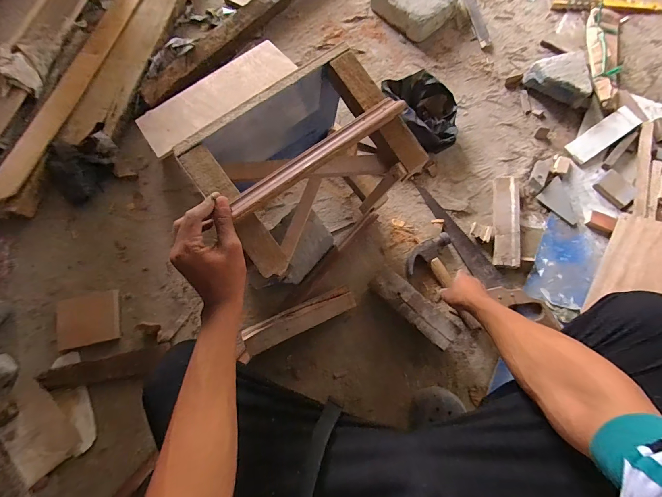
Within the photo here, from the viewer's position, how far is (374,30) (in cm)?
91.9

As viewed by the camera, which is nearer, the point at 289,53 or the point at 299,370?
the point at 299,370

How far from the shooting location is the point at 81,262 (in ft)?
2.546

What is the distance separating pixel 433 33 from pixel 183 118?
0.727 m

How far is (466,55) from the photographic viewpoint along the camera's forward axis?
87.1 cm

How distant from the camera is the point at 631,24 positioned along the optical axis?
0.886 m

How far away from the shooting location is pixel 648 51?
2.750 feet

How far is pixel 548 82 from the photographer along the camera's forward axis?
0.771 metres

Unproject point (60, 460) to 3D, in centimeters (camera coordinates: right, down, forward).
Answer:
(-54.0, 42.4, 63.3)

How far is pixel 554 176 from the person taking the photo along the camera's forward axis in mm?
767

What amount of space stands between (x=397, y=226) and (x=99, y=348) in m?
0.732

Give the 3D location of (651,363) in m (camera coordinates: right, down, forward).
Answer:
(0.368, 0.132, 0.365)

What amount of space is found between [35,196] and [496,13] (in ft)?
4.403

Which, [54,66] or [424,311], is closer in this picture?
[424,311]

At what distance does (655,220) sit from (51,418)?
133.5 cm

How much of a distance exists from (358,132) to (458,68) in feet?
2.077

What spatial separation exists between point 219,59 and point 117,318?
0.716 m

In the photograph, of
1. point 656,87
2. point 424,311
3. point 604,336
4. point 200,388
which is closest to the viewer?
point 200,388

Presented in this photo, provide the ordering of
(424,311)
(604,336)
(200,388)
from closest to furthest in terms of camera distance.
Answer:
(200,388)
(604,336)
(424,311)

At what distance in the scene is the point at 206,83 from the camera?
802mm

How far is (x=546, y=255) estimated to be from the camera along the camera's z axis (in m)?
0.713

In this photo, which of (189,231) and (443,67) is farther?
(443,67)

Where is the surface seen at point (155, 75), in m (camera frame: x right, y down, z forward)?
(-0.477, -0.470, 0.863)
